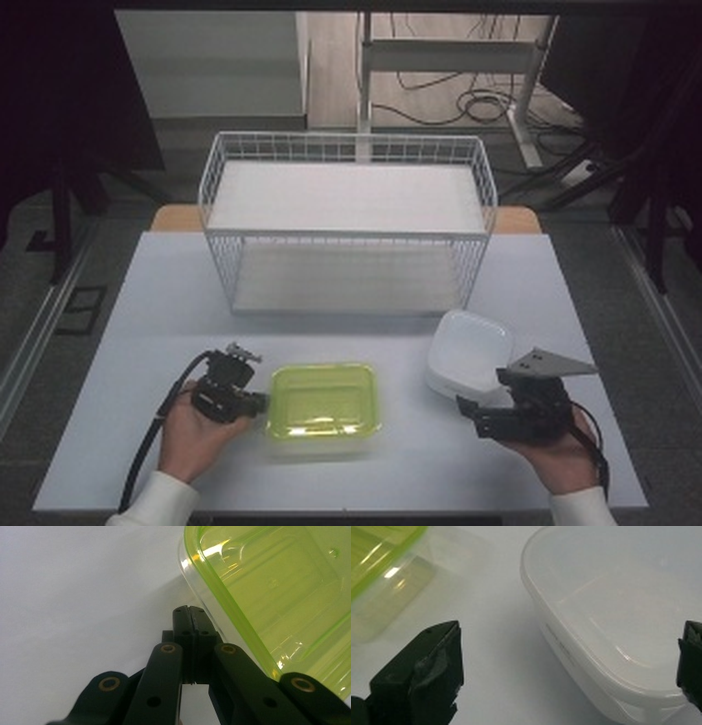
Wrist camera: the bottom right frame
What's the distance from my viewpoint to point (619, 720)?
6.6 inches
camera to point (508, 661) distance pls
8.0 inches
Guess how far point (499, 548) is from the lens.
10.1 inches
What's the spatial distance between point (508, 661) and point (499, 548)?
4.1 inches
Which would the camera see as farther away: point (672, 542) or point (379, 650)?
Point (379, 650)
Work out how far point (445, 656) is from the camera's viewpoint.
3.3 inches
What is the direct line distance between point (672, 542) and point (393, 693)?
6.5 inches
